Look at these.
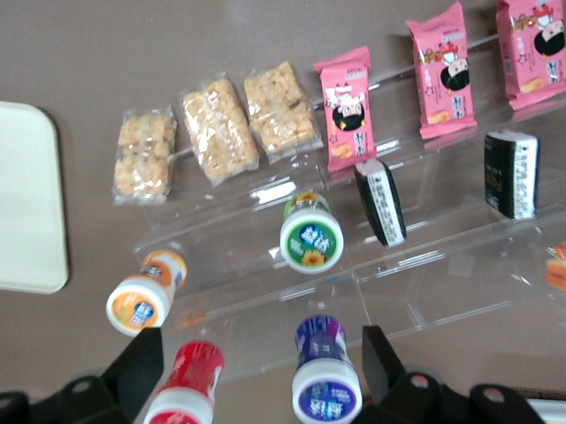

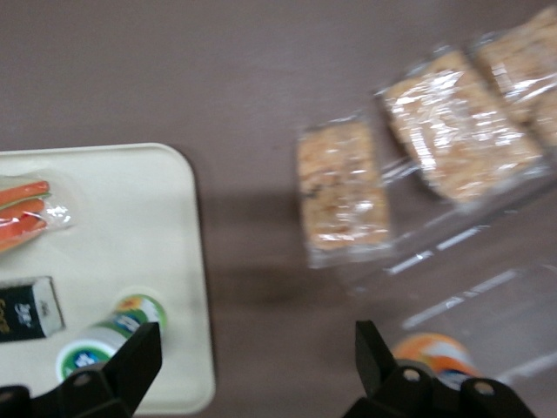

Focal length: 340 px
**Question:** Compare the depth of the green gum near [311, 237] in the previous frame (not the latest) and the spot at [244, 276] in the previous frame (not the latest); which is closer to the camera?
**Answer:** The green gum near [311, 237] in the previous frame (not the latest)

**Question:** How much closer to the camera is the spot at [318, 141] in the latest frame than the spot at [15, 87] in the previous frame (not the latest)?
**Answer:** 156 mm

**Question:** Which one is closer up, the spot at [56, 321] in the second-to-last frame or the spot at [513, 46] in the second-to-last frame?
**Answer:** The spot at [513, 46] in the second-to-last frame

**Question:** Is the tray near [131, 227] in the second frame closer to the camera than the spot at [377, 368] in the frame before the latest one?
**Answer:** No

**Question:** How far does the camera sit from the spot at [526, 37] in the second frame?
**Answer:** About 248 mm

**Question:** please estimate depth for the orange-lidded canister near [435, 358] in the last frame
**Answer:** About 203 mm

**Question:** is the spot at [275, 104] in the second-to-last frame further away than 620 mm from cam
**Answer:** No

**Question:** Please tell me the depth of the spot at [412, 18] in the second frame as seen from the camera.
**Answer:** About 273 mm

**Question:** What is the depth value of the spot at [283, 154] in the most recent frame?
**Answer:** About 297 mm

